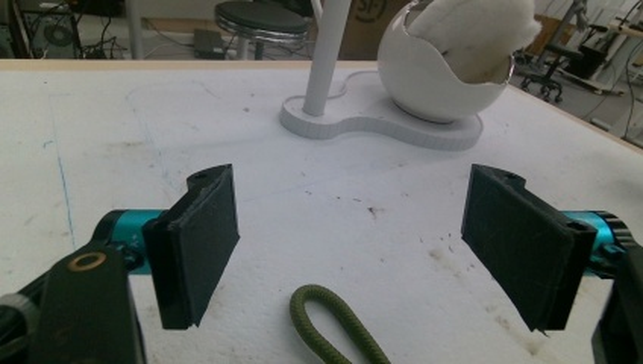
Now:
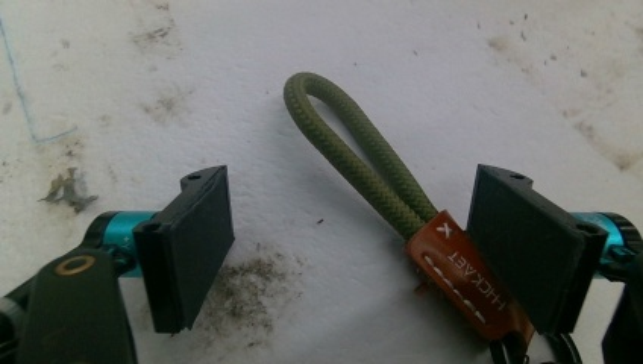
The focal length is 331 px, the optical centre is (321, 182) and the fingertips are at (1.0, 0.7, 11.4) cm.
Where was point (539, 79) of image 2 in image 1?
[466, 282]
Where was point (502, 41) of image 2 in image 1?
[438, 252]
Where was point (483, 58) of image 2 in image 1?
[427, 265]
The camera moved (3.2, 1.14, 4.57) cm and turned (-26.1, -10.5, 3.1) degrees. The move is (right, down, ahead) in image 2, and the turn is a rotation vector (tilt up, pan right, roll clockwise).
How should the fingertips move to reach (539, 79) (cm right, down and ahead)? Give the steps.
Same point in image 1: (466, 282)
Lens distortion: too large to triangulate
Depth by eye ≈ 13.9 cm
Right of the camera = (x - centre x) * depth / focal length = (539 - 321) * 13.9 / 331 = 9.2 cm
Down from the camera = (y - centre y) * depth / focal length = (79 - 182) * 13.9 / 331 = -4.3 cm
Offset = (right, down, depth) - fingertips = (9.2, -4.3, 13.9) - (1.0, 0.7, 11.4) = (8.2, -5.0, 2.5) cm
Would the fingertips close on that exact spot? no
